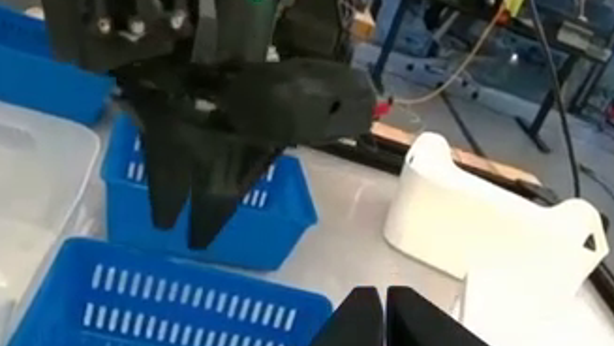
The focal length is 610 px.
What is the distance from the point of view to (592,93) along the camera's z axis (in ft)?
13.55

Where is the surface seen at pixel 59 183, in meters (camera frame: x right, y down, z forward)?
(-0.171, 0.008, 0.433)

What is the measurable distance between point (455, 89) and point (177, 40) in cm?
414.8

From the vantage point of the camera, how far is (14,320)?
0.910 ft

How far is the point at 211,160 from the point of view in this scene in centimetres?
31.9

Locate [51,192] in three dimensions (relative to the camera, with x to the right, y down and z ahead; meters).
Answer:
(-0.179, 0.015, 0.441)

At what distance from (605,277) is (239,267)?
1.297 ft

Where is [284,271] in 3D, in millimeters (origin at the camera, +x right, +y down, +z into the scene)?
(-16, 76, 467)

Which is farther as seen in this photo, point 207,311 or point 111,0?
point 207,311

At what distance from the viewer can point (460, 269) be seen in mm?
529

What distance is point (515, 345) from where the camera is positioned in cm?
40.7

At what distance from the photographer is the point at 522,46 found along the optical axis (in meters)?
4.09

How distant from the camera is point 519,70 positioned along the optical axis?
419.3 cm

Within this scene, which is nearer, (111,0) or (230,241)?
(111,0)

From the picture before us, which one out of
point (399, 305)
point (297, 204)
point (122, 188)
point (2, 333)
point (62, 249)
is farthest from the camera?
point (297, 204)

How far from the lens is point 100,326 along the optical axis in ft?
1.16

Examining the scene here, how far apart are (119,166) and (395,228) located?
0.778 feet

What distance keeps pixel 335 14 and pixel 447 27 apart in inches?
140.37

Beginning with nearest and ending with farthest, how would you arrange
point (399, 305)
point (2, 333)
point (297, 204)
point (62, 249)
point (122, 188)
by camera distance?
point (399, 305) → point (2, 333) → point (62, 249) → point (122, 188) → point (297, 204)

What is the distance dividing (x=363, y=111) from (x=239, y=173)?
0.256 feet

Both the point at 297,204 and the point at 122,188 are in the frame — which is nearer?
the point at 122,188

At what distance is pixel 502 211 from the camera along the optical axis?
499 millimetres

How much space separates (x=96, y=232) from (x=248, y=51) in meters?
0.20
